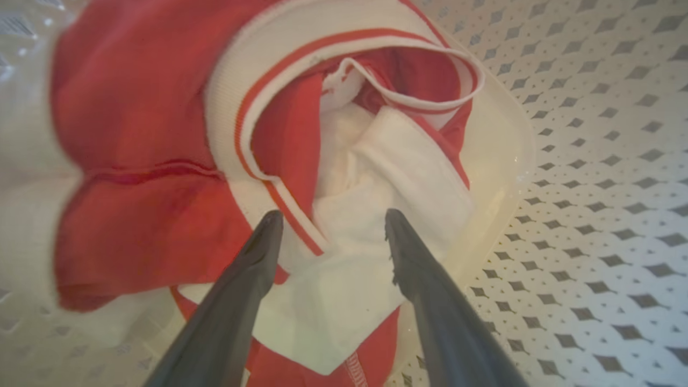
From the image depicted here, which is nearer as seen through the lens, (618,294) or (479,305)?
(618,294)

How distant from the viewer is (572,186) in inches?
5.04

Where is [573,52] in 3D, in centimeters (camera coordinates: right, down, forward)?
(9.7, -5.5, 10.6)

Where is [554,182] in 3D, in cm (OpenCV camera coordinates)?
(11.3, -0.2, 13.8)

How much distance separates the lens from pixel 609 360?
0.083 m

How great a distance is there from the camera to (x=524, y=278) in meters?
0.128

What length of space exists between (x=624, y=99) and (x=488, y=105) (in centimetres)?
6.0

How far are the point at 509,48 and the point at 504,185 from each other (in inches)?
3.04

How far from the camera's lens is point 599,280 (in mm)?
100

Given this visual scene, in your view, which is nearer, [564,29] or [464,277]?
[564,29]

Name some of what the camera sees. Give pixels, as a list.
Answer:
- clothing (150, 134)

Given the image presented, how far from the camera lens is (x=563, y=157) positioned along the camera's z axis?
0.435ft

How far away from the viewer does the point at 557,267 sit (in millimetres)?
117

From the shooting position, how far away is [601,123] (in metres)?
0.111

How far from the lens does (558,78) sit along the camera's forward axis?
117 millimetres

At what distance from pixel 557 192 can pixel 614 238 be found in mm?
37

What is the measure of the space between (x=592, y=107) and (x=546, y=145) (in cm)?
3.0

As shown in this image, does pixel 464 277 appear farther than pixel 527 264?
Yes
